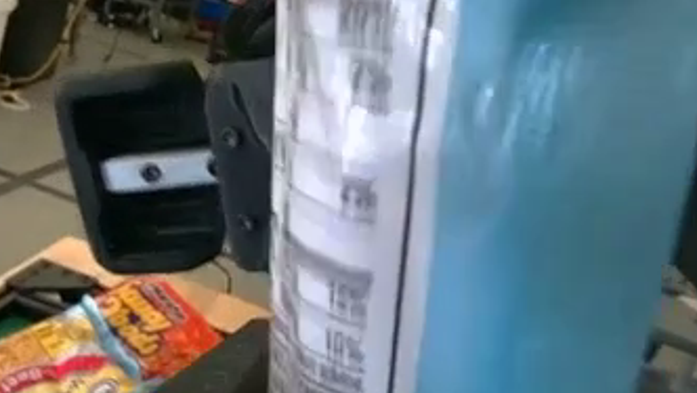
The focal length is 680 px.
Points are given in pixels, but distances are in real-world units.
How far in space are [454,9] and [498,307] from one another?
1.01 inches

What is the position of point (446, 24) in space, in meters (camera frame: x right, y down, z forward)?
(0.008, -0.014, 0.056)

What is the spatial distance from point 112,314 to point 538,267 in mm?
516

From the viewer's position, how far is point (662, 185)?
5.8cm

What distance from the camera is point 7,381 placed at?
1.395 ft

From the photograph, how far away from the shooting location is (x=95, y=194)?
7.74 inches

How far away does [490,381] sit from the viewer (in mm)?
62

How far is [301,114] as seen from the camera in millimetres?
63

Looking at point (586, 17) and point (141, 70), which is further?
point (141, 70)

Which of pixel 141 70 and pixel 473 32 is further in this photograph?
pixel 141 70

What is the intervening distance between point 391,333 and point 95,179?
155 millimetres

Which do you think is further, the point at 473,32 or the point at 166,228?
the point at 166,228

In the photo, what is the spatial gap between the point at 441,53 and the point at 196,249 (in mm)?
165

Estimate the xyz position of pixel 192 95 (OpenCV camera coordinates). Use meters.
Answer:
(-0.045, -0.029, 0.197)

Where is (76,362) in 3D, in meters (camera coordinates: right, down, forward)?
(-0.183, 0.112, 0.448)

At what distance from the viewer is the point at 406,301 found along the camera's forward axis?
6.2 centimetres

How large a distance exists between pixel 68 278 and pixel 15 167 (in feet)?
8.737

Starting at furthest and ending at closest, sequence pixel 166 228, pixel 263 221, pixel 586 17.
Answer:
pixel 166 228 > pixel 263 221 > pixel 586 17

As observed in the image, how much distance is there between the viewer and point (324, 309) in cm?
6.4

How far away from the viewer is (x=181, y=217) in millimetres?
209

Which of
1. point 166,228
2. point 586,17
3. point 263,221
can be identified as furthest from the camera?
point 166,228

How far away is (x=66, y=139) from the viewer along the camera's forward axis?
19.3cm
